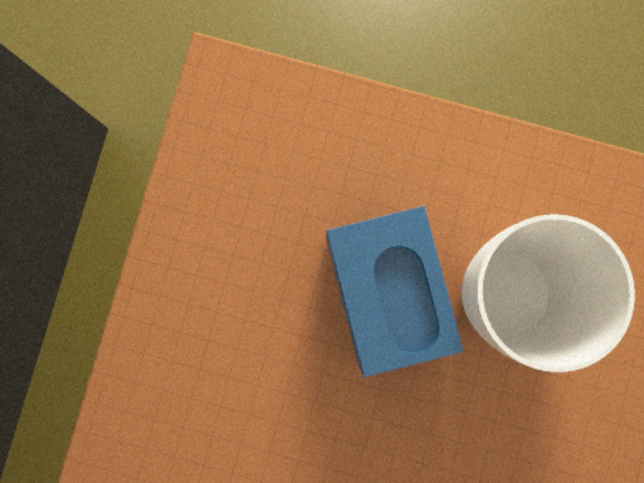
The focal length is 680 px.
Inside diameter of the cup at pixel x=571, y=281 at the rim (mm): 93
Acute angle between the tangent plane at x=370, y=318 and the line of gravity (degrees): 90
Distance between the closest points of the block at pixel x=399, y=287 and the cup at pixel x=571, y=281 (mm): 10
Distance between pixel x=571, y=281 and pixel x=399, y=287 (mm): 132
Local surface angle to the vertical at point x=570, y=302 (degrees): 10
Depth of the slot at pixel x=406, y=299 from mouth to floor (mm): 10
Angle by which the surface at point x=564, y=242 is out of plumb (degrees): 6
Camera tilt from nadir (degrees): 5
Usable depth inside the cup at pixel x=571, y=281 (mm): 115
